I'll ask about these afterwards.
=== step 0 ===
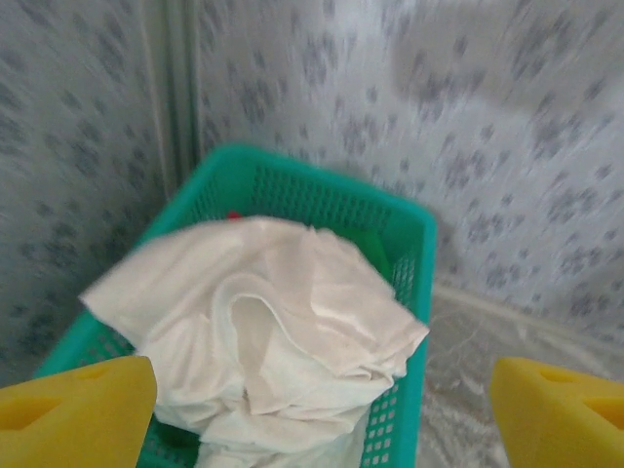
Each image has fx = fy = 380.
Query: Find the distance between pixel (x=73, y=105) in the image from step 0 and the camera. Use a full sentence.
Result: The photo places pixel (x=73, y=105) in the image from step 0 at a depth of 29.8 centimeters.
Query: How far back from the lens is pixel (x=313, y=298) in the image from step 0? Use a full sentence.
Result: From the lens, pixel (x=313, y=298) in the image from step 0 is about 28.4 centimeters away.
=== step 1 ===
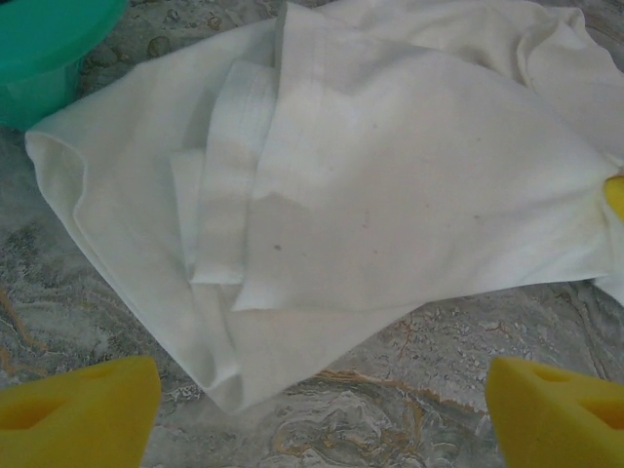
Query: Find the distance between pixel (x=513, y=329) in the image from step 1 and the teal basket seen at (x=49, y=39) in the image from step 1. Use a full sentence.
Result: A string stretched from pixel (x=513, y=329) in the image from step 1 to the teal basket seen at (x=49, y=39) in the image from step 1 would measure 25.3 centimeters.
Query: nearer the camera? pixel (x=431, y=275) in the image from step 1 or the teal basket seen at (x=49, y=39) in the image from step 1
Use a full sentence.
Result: The nearer to the camera, of pixel (x=431, y=275) in the image from step 1 and the teal basket seen at (x=49, y=39) in the image from step 1, is the teal basket seen at (x=49, y=39) in the image from step 1.
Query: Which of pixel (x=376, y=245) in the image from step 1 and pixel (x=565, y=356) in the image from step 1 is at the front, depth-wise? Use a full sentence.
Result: From the camera's viewpoint, the closer of pixel (x=376, y=245) in the image from step 1 and pixel (x=565, y=356) in the image from step 1 is pixel (x=376, y=245) in the image from step 1.
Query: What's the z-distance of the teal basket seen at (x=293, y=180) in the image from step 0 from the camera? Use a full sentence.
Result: The z-distance from the camera to the teal basket seen at (x=293, y=180) in the image from step 0 is 44.3 centimeters.
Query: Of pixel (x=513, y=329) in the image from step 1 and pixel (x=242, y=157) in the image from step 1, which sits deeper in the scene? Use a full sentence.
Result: From the camera's viewpoint, the farther of pixel (x=513, y=329) in the image from step 1 and pixel (x=242, y=157) in the image from step 1 is pixel (x=513, y=329) in the image from step 1.
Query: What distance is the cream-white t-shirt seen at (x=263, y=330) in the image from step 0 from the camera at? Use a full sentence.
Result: Along the camera's viewing axis, the cream-white t-shirt seen at (x=263, y=330) in the image from step 0 is 26.7 centimeters out.
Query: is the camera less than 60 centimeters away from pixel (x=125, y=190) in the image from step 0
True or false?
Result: True.
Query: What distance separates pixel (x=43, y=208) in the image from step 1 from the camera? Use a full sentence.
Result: Pixel (x=43, y=208) in the image from step 1 has a depth from the camera of 15.8 centimeters.
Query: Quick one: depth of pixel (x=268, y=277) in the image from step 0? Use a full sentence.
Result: Pixel (x=268, y=277) in the image from step 0 appears at a camera distance of 28.4 centimeters.
